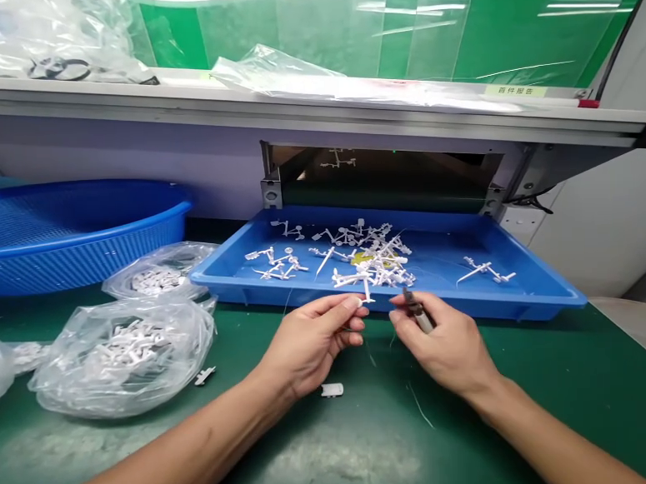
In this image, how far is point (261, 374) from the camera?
0.255 m

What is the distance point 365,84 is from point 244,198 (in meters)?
0.425

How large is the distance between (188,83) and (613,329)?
2.828 ft

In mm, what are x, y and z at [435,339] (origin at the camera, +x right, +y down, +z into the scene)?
(110, 126, 262)

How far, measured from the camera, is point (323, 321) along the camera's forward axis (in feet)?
0.939

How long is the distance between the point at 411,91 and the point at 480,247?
47.2 cm

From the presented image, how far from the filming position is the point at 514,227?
22.96 inches

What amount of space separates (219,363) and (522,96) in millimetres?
722

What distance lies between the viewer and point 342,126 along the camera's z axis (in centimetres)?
40.3

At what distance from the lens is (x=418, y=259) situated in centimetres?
57.9

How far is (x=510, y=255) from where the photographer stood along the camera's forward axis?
0.521 meters

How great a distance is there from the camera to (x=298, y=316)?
0.306 m

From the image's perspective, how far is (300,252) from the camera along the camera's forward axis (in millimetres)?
580

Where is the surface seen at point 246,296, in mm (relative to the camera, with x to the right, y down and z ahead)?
(-111, 105, 422)

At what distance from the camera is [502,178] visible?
22.63 inches

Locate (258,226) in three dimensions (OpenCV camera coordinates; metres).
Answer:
(-0.140, -0.047, 0.606)
